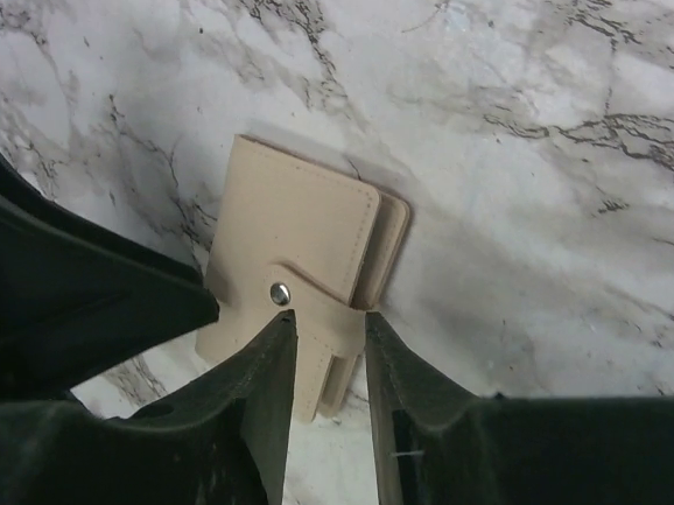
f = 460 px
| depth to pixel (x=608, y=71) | 13 cm |
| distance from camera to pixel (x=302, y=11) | 18 cm |
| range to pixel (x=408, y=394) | 8 cm |
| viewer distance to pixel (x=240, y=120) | 20 cm |
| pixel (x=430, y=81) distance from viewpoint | 16 cm |
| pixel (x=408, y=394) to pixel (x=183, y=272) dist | 17 cm |
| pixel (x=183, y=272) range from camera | 23 cm |
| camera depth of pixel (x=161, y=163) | 24 cm |
